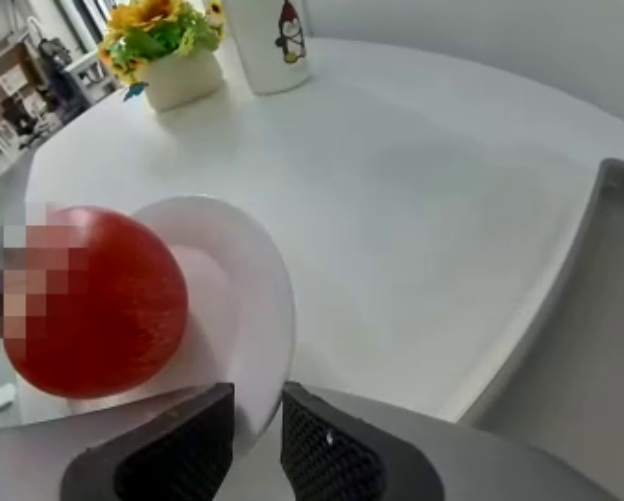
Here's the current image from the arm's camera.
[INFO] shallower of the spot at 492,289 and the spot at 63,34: the spot at 492,289
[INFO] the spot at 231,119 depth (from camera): 298 mm
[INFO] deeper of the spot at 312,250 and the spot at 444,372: the spot at 312,250
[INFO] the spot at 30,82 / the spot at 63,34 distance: 811 mm
